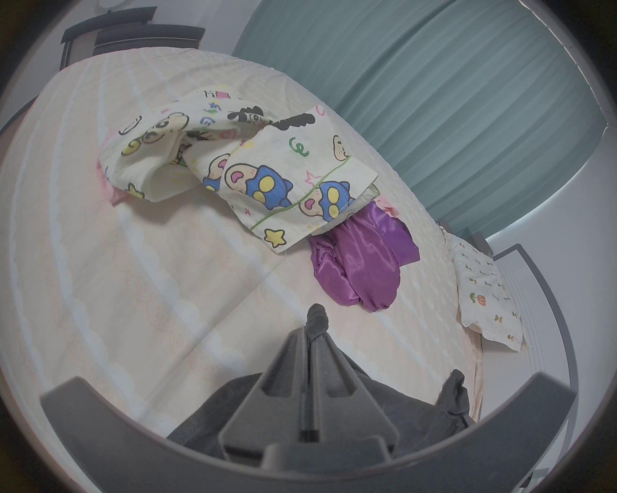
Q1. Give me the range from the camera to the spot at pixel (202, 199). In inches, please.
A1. 6 in

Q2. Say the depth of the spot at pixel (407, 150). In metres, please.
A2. 1.03 m

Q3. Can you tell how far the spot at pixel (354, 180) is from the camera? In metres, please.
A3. 0.16 m

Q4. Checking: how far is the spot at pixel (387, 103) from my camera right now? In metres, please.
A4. 0.91 m

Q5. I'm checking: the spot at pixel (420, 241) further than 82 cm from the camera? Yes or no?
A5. No

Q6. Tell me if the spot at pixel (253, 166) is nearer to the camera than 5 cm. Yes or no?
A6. No

